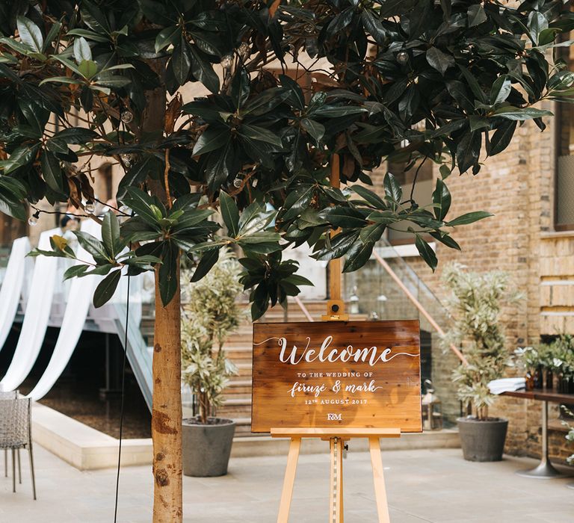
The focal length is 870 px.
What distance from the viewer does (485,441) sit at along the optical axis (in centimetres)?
880

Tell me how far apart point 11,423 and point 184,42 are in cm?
485

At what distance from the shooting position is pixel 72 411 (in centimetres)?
1253

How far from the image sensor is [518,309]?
9.20 meters

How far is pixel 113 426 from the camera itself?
1093 cm

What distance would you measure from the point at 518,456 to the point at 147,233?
24.1ft

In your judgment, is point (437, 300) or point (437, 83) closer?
point (437, 83)

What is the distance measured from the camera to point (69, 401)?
1365 centimetres

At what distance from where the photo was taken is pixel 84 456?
806 cm

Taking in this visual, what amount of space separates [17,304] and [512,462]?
26.4 ft

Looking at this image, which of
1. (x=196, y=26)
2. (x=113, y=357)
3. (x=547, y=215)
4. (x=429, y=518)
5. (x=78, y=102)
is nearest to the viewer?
(x=196, y=26)

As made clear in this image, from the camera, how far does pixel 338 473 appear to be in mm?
4109

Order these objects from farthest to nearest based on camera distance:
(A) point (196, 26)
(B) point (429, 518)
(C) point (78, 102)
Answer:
(B) point (429, 518) > (C) point (78, 102) > (A) point (196, 26)

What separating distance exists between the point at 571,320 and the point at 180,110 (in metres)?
6.21

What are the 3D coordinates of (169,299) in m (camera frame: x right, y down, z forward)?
(-0.40, 0.13, 2.94)

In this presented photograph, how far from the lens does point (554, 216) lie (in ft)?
29.9

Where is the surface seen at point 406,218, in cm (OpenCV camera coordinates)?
(42, -15, 308)

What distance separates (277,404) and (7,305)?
10202 mm

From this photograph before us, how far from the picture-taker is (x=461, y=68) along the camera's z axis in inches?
122

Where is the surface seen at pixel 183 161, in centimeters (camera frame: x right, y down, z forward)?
(-39, -38, 332)

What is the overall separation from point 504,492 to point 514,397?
189 centimetres

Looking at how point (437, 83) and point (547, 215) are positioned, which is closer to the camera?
point (437, 83)

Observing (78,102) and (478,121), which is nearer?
(478,121)
